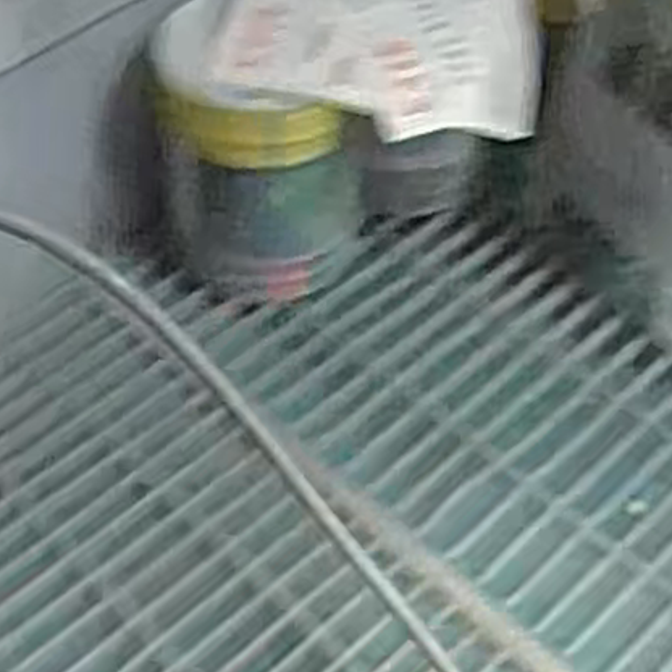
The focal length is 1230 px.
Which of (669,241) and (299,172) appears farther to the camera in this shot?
(669,241)

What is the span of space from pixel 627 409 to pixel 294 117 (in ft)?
1.85

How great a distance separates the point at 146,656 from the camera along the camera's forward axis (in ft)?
4.52

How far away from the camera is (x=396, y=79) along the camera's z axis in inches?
58.99

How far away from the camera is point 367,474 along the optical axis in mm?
1569

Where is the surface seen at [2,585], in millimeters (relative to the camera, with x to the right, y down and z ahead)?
(-397, 295, 1456)

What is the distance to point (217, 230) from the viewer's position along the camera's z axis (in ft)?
5.29

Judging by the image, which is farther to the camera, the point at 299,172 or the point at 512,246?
the point at 512,246

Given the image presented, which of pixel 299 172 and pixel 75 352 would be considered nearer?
pixel 299 172

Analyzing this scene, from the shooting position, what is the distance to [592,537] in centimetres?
146.0

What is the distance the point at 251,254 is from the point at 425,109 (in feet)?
1.13

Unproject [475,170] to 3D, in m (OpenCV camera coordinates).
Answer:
(0.196, -0.235, 1.741)

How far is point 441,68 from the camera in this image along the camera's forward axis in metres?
1.49

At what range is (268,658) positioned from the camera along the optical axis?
1.37 metres

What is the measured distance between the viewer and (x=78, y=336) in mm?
1688

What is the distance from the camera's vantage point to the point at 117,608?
1429mm

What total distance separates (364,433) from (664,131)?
54.2 centimetres

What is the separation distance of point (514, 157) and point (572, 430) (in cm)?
39.9

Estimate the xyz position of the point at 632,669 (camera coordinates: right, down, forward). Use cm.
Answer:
(32.5, 36.6, 138.5)

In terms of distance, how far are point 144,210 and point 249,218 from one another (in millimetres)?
149

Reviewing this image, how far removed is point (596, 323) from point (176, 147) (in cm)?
59.3
